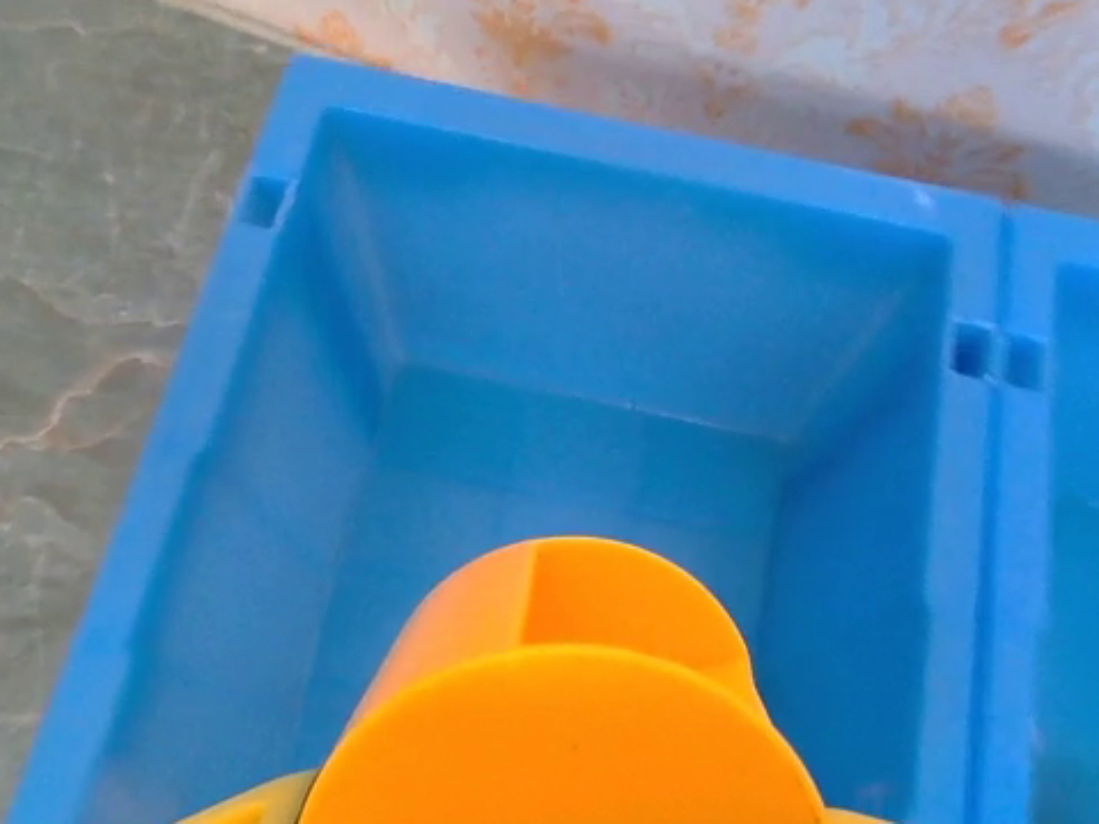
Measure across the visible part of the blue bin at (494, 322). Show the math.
Physical size ≈ 15.2 cm
Edge pixels: (137, 476), (980, 525)
Apparent size = √((980 − 137)² + (525 − 476)²) = 844 px
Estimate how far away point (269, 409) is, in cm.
18.9
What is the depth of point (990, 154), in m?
0.268
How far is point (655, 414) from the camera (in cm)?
28.4
